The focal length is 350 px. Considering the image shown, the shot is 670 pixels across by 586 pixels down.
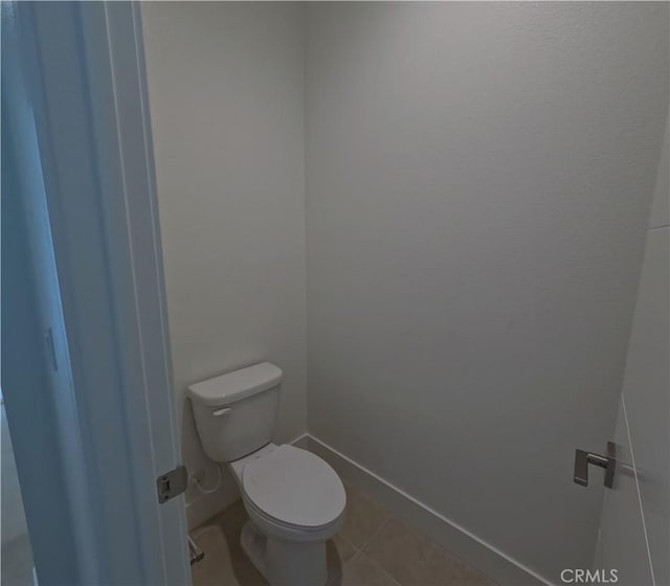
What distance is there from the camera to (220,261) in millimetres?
1495

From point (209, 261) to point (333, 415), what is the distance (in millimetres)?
1028

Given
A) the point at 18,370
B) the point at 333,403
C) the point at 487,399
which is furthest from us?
the point at 333,403

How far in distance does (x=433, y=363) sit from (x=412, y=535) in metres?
0.80

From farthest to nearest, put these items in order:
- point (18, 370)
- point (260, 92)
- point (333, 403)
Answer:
point (333, 403), point (260, 92), point (18, 370)

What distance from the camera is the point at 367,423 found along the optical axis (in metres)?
1.70

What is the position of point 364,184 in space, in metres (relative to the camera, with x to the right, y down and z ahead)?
(0.13, -0.47, 1.51)

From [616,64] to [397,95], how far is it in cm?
68

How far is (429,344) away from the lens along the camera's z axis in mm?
1407

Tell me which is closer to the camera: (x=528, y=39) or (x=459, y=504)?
(x=528, y=39)

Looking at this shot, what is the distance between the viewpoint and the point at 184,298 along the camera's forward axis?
141 centimetres

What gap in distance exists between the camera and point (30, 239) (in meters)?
0.54

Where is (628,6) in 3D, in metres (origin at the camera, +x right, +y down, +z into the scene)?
(0.74, -0.73, 0.88)

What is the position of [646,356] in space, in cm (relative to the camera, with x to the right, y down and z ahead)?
(50, 10, 56)

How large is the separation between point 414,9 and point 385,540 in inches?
83.0

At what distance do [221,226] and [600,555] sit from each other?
62.4 inches

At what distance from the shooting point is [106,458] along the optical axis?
1.63 ft

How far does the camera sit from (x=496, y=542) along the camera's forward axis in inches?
52.1

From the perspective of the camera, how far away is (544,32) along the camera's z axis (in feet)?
3.30

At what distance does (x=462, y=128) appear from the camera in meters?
1.20

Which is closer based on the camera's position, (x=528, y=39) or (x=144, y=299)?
(x=144, y=299)

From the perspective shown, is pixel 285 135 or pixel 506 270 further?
pixel 285 135

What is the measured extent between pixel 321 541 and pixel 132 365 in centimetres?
104
